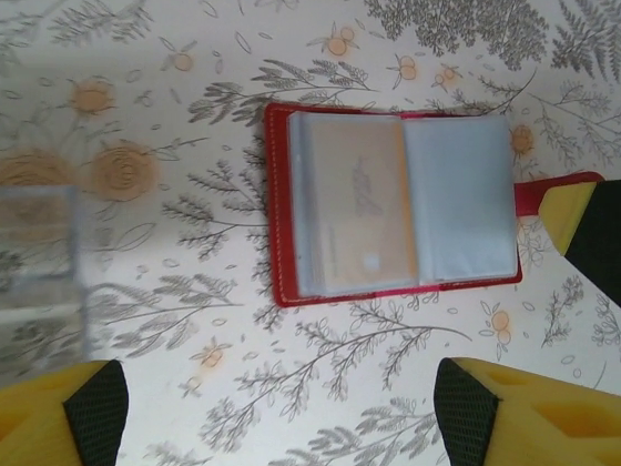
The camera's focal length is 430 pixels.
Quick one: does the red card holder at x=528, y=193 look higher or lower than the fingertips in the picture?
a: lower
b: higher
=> b
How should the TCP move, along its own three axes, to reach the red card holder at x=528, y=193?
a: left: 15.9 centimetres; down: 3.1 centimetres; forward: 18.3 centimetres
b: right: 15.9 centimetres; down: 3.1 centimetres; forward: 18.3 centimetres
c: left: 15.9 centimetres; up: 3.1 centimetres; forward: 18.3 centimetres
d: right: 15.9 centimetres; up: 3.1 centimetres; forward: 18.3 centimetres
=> b
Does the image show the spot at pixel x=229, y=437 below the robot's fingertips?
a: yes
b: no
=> a
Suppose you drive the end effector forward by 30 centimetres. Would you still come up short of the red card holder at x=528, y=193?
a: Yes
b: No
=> b
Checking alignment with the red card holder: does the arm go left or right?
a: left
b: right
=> b
